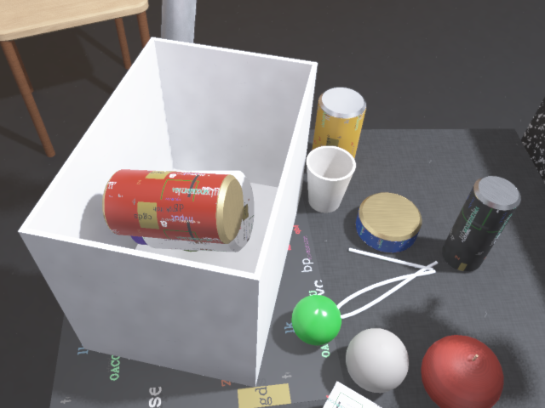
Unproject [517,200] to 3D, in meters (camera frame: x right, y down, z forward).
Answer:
(0.276, -0.004, 0.569)

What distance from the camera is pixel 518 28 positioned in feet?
7.70

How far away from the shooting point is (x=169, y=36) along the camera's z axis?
632 millimetres

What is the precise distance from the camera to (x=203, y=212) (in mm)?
448

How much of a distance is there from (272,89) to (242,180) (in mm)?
136

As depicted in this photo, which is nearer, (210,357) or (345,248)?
(210,357)

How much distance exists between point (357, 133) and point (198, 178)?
0.32m

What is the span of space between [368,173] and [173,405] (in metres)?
0.43

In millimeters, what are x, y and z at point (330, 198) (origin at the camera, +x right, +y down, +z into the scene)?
(80, -8, 691)

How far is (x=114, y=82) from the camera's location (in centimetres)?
196.0

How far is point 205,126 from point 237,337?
319 millimetres

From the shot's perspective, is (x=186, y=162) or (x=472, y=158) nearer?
(x=186, y=162)

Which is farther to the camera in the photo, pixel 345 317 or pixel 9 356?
pixel 9 356

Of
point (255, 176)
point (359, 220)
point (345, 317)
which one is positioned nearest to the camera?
point (345, 317)

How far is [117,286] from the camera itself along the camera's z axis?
1.458ft

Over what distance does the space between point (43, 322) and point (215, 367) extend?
36.75 inches

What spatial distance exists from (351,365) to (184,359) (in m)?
0.18

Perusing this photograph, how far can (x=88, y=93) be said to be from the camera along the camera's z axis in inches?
75.16

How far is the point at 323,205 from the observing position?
27.79 inches

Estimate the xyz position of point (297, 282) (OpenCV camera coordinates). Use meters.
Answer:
(0.032, 0.100, 0.643)

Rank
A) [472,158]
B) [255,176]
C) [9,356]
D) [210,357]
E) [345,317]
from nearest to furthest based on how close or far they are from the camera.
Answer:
[210,357], [345,317], [255,176], [472,158], [9,356]

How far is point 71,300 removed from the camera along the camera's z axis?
0.48 meters

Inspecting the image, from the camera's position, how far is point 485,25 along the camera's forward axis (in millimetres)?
2352
